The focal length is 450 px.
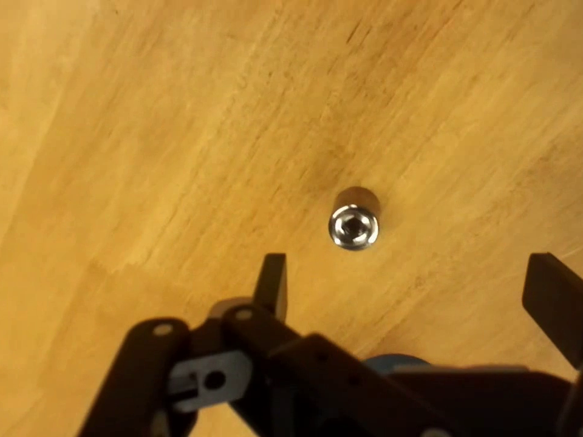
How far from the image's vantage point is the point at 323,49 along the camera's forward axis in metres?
0.225

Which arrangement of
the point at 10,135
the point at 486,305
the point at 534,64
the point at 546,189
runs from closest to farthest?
the point at 534,64
the point at 546,189
the point at 486,305
the point at 10,135

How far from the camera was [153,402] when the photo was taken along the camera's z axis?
8.5 centimetres

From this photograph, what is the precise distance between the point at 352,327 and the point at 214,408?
0.443ft

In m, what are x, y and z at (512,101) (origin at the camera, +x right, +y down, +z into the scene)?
(0.110, -0.058, 0.214)

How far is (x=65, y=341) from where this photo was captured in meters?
0.346

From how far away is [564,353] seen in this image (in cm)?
13.0

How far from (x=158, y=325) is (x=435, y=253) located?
18.7 cm

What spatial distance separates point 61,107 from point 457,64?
0.221 metres

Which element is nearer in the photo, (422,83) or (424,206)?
(422,83)

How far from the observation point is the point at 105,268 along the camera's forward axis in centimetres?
31.0

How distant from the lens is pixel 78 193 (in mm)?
291

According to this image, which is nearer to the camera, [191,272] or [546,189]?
[546,189]

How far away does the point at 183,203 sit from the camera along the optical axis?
0.278 meters

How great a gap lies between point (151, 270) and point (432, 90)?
8.17 inches

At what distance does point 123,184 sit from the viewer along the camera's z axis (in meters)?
0.282

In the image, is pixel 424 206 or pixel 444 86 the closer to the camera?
pixel 444 86

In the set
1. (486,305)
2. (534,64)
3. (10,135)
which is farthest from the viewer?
(10,135)

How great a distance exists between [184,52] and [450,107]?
5.60 inches

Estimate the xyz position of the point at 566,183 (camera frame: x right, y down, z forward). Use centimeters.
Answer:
(14.5, -1.8, 22.3)

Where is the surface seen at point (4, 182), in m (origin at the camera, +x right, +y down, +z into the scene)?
(-0.181, -0.023, 0.300)

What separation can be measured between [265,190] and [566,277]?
0.169m

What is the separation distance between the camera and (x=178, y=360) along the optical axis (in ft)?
0.333
